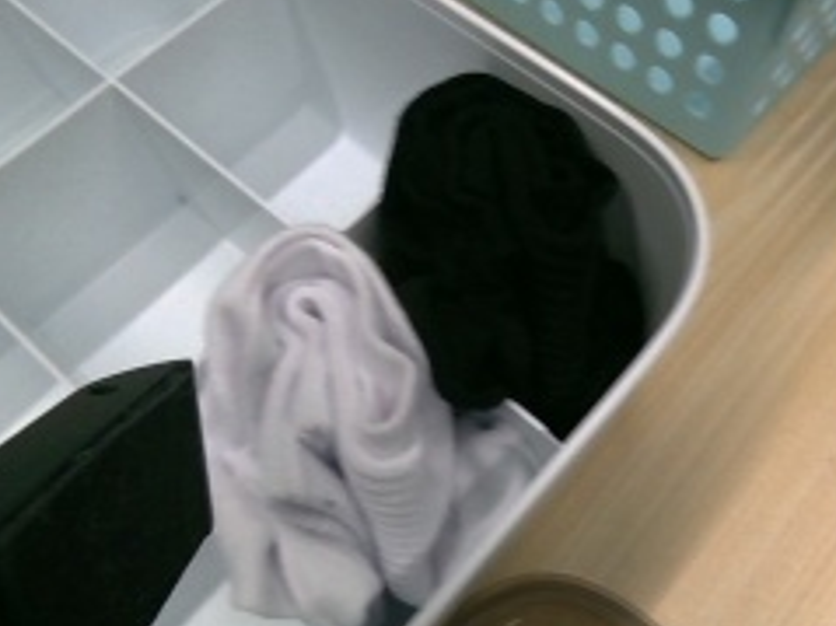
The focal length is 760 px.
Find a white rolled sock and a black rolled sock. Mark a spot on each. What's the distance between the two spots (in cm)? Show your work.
White rolled sock: at (316, 438), depth ≈ 15.2 cm
Black rolled sock: at (515, 236), depth ≈ 16.4 cm
Gap across the image ≈ 5.9 cm
Depth gap = 16.4 − 15.2 = 1.2 cm
Distance = √(gap across the image² + depth gap²) = √(5.9² + 1.2²) = 6.0 cm
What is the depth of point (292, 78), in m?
0.247
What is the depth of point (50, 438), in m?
0.069
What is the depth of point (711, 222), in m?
0.252
